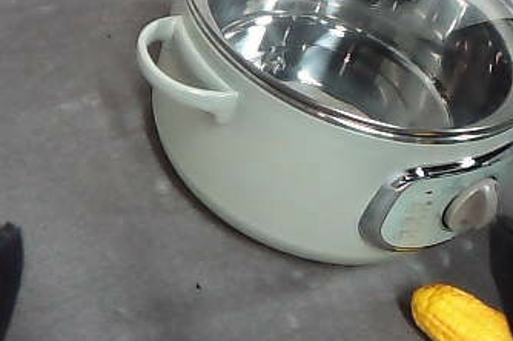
the pot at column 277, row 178 camera range (millimetres)	393
the corn camera range (millimetres)	399
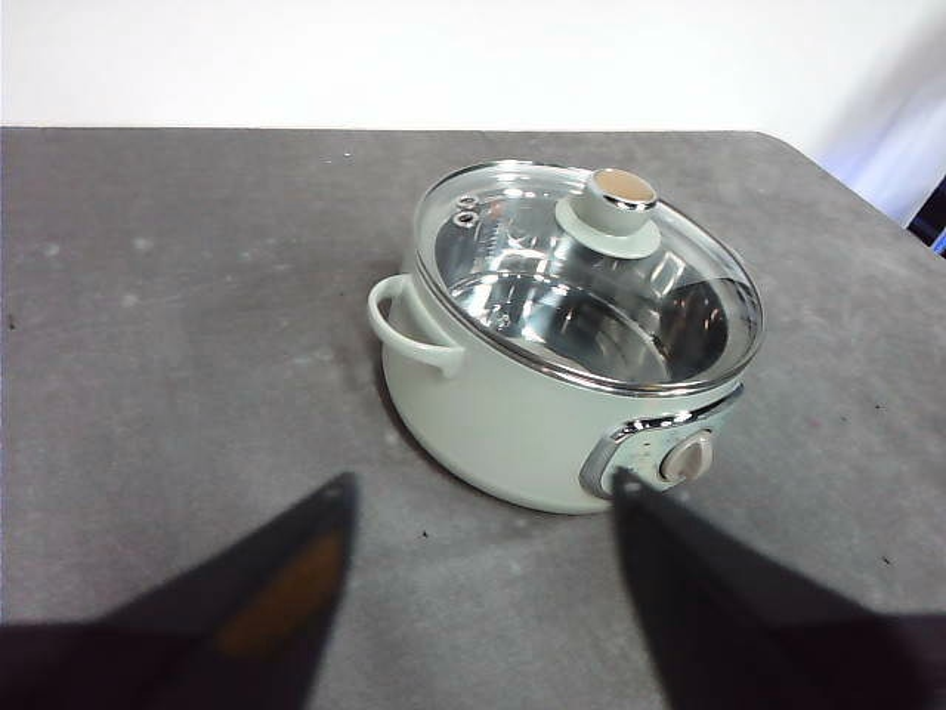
the pot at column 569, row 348 camera range (millimetres)	539
